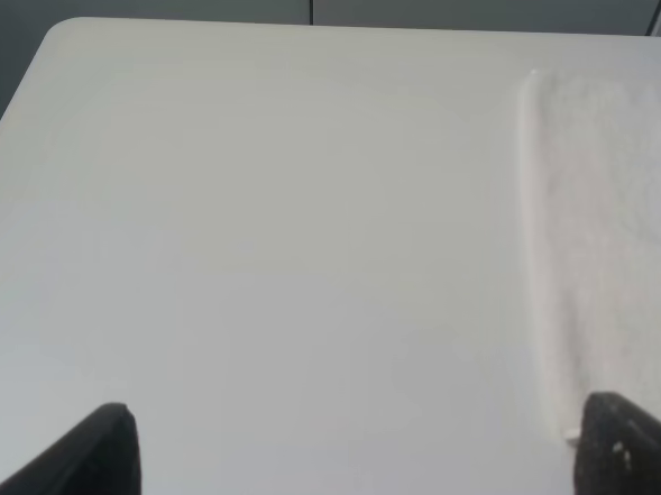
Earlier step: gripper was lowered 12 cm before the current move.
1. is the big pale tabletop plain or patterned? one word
Plain
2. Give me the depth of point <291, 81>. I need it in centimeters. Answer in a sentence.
The distance between the camera and point <291, 81> comes out to 61 centimetres.
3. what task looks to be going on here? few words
Handling or folding a cloth
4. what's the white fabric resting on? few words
The pale tabletop
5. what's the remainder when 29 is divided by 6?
The remainder is 5.
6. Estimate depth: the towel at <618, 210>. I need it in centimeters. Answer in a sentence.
The camera is separated from the towel at <618, 210> by 49 centimetres.
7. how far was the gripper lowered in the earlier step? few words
12 cm
